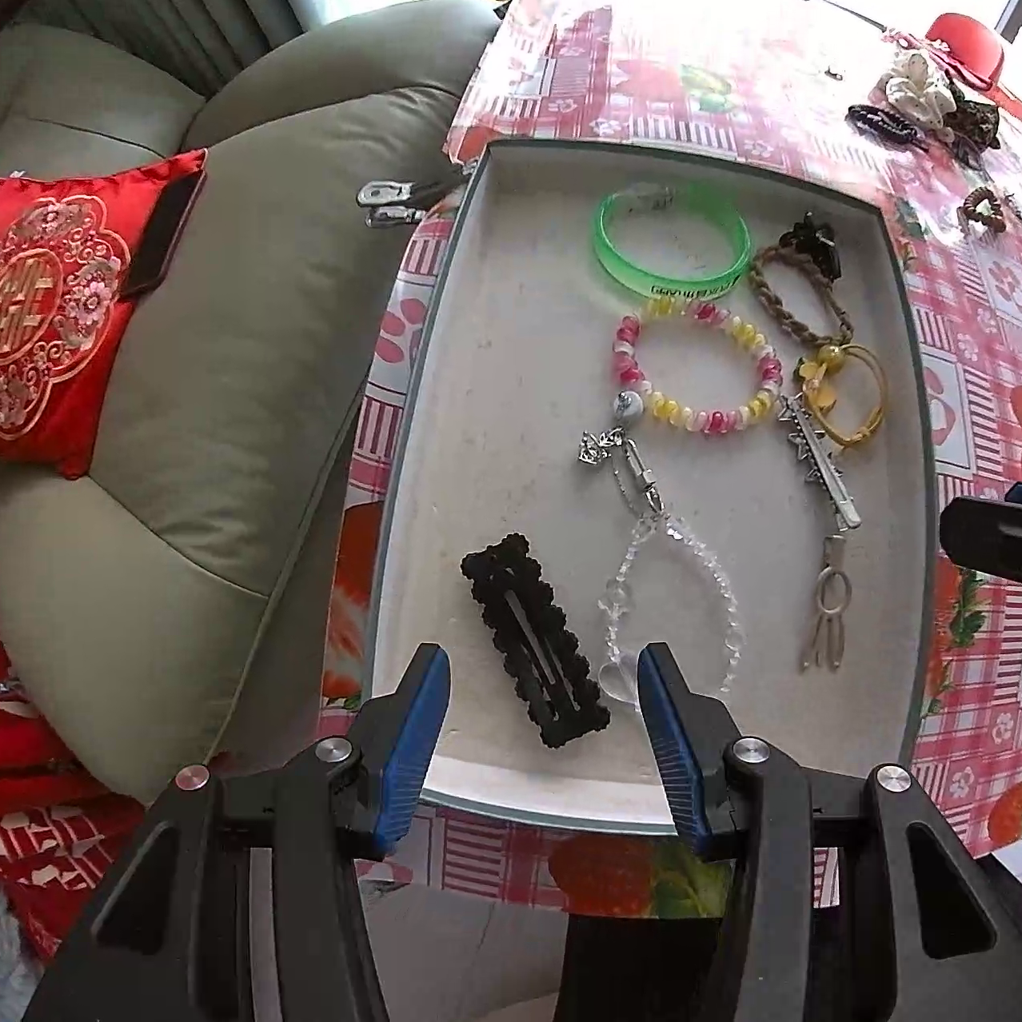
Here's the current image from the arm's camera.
Does the width of the black hair clip at (535,627) exceed 11 mm? yes
Which horizontal direction does the white tray at (507,367) take toward the silver clip at (819,463) in this image, right or left? right
In this photo, would you say the silver clip at (819,463) is down or up from the black hair clip at (535,627)? up
